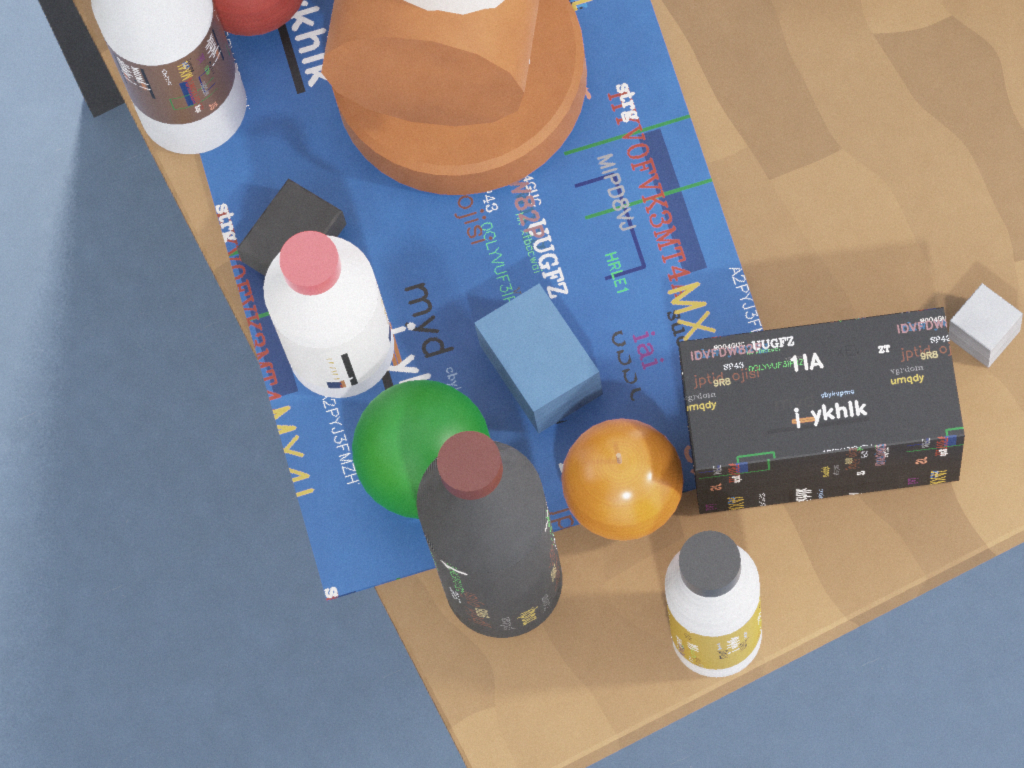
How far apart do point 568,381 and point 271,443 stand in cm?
80.6

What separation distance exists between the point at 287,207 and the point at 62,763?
77.1cm

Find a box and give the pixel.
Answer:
(822, 410)

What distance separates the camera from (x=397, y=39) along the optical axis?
173.7 cm

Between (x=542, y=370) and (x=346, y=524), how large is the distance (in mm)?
132

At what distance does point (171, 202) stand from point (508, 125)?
83.9 cm

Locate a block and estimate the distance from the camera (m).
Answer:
(539, 358), 1.819 m

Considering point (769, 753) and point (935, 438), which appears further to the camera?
point (769, 753)

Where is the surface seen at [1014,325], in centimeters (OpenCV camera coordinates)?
(26.3, -3.1, 182.0)

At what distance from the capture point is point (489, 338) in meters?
1.82

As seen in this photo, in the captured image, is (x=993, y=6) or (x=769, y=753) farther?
(x=769, y=753)

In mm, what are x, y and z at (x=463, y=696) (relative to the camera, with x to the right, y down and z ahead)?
(-25, 162, 1799)

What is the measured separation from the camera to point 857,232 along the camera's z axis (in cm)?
186.9

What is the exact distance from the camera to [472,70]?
1759 millimetres

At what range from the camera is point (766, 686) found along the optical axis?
2497 millimetres

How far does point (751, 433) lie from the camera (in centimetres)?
175.5

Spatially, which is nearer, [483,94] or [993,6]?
[483,94]

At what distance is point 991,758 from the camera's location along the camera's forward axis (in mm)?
2466

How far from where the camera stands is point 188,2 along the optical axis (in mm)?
1778
